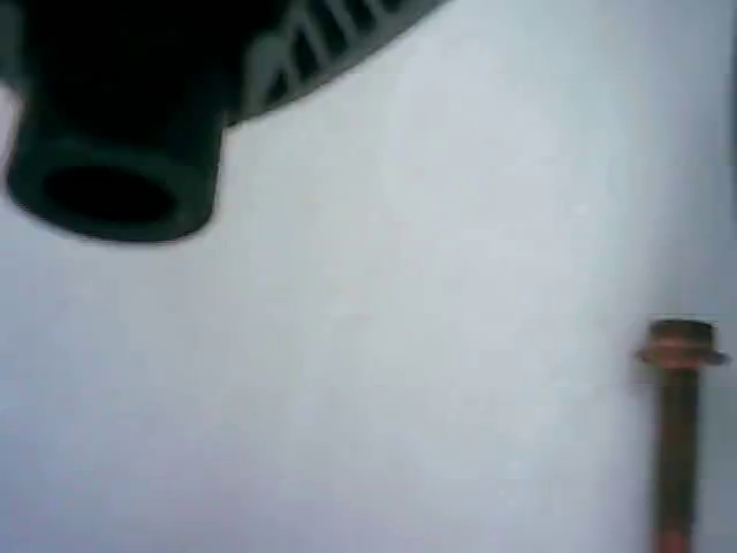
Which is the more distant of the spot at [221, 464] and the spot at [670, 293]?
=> the spot at [221, 464]
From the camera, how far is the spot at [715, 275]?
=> 235 mm
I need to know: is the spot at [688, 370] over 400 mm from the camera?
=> no
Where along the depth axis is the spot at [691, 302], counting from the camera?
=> 238 mm
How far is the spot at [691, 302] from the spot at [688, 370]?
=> 31 mm
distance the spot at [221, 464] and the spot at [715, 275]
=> 259 mm
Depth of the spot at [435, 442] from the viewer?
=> 262 mm
